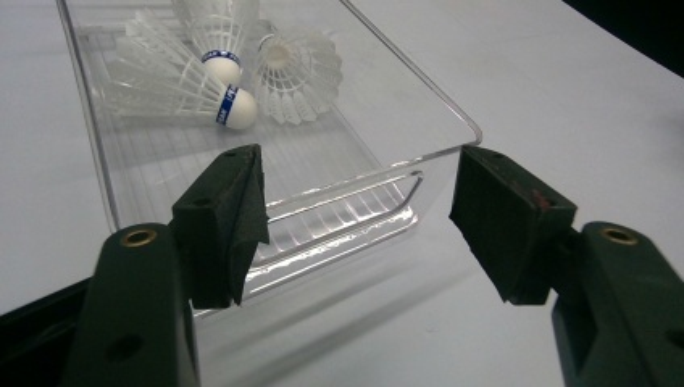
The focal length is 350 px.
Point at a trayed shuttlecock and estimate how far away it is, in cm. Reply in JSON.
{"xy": [216, 20], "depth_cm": 23.8}
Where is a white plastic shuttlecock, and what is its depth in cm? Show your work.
Location: (297, 74)
Edge pixels: (254, 76), (341, 76)
Size in the image = 341 - 254 = 87 px
Actual size ≈ 6.2 cm
Depth = focal length × actual size / size in the image = 350 × 6.2 / 87 = 24.9 cm
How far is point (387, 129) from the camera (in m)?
0.276
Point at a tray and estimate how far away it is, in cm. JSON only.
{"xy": [360, 165], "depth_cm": 24.4}
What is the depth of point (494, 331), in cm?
19.0
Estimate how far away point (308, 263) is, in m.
0.189
